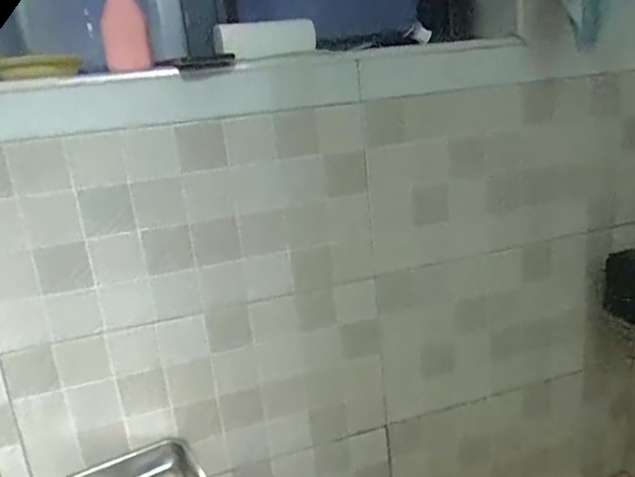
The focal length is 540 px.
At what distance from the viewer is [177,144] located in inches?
31.08

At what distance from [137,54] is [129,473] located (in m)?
0.68

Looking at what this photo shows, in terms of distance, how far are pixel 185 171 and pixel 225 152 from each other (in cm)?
7.2

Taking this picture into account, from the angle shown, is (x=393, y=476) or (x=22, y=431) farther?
(x=393, y=476)

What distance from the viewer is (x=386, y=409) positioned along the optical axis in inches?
42.86

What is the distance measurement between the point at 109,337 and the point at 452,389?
65.2 cm

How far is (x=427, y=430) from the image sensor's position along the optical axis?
3.367 ft

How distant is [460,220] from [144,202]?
24.10 inches

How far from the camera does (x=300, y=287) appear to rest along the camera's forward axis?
3.065 feet

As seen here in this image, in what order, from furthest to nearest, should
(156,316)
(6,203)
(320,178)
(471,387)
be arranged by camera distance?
(471,387)
(320,178)
(156,316)
(6,203)

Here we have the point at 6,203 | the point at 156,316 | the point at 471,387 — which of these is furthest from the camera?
the point at 471,387

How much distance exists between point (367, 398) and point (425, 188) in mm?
442

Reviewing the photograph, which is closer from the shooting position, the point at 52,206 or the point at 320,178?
the point at 52,206

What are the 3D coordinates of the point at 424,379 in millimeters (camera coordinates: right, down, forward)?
(212, 278, 1062)

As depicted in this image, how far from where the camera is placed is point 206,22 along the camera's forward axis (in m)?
0.91

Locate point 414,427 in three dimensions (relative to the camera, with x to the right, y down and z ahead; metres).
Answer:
(0.186, 0.361, 1.028)

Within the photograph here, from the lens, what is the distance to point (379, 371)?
1.06 meters

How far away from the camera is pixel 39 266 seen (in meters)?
0.79

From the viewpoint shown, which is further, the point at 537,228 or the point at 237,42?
the point at 537,228

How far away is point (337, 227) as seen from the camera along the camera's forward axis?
42.43 inches

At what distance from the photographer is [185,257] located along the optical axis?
857mm

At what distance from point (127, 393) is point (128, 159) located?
0.38m

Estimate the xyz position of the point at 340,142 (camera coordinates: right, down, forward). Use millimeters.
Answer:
(42, -172, 956)
